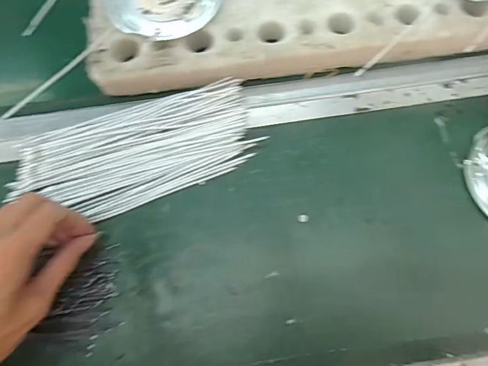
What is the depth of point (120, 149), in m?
0.318
